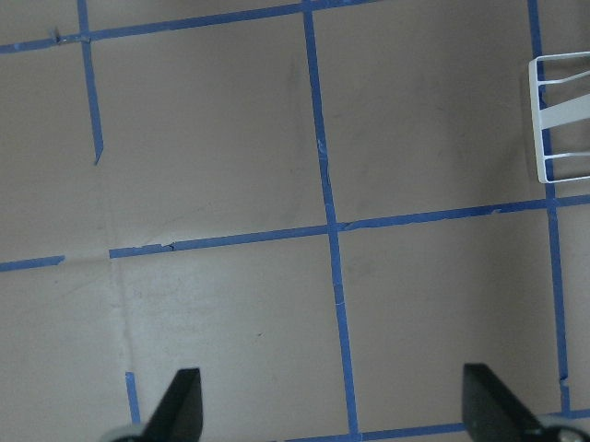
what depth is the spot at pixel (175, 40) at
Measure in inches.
About 18.2in.
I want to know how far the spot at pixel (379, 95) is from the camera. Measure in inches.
About 18.1in.
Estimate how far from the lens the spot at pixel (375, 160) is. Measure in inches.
About 18.3in.
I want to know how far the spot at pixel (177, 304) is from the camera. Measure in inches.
About 18.9in.
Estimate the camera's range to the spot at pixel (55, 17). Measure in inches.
About 18.3in.
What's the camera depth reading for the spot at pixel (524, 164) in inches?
About 18.1in.
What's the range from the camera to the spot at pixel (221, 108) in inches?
About 18.3in.
